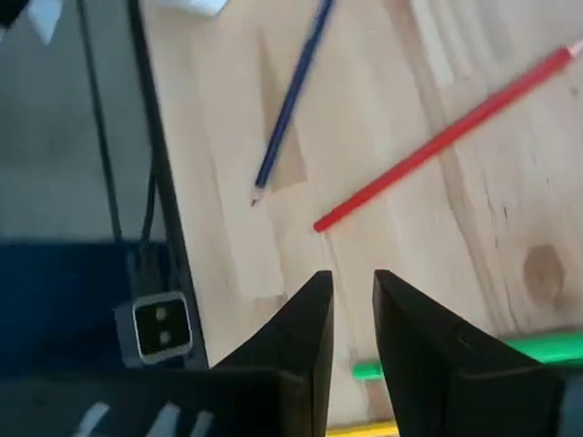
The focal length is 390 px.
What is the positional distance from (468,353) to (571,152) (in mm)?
155

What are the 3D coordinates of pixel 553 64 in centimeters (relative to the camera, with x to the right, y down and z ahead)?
(12.0, -7.0, 17.1)

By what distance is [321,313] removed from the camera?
7.7 cm

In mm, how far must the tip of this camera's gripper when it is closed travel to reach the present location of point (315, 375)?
48

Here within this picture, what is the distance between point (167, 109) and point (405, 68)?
211mm

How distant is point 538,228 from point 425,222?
0.05 m

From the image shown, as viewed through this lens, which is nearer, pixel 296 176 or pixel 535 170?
pixel 535 170

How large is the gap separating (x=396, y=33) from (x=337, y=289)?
0.505 feet

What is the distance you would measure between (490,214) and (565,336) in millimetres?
64

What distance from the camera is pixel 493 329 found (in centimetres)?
19.0

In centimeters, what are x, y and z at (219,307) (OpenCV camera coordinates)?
(-5.5, 6.9, 30.8)

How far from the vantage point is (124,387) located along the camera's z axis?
36mm

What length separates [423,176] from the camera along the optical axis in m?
0.21

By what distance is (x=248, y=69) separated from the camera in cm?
28.7

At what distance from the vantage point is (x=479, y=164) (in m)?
0.19

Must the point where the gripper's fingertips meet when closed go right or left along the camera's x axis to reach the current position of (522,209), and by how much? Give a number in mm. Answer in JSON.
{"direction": "right", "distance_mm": 93}

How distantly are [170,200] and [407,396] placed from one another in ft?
0.97

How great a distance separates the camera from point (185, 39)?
0.33 meters

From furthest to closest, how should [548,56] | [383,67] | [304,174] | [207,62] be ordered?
[207,62], [304,174], [383,67], [548,56]

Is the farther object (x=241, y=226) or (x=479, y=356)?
(x=241, y=226)

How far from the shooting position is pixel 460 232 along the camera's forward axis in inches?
7.82

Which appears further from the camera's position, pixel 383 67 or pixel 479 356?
pixel 383 67

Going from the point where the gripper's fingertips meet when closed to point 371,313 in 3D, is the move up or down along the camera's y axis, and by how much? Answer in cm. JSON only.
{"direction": "down", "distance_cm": 3.7}

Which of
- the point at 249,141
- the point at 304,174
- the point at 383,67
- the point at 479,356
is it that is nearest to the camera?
the point at 479,356

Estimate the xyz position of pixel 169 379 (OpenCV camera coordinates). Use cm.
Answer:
(-1.1, 1.4, 3.5)

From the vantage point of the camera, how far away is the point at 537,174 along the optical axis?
177 mm

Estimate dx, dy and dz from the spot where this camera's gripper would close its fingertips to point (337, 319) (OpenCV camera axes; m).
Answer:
(0.010, 0.044, 0.136)
